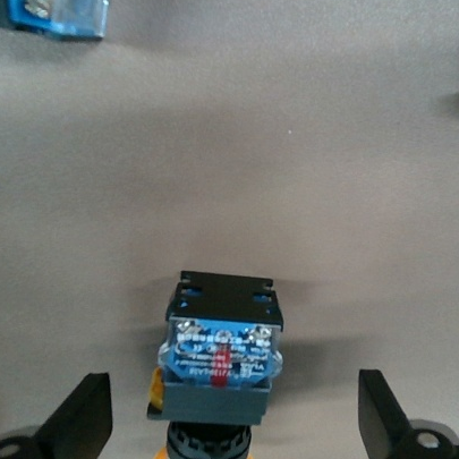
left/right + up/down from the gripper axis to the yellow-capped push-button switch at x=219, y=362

0.003 m to the left and 0.022 m up.

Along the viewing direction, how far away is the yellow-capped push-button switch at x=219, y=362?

0.131 m.

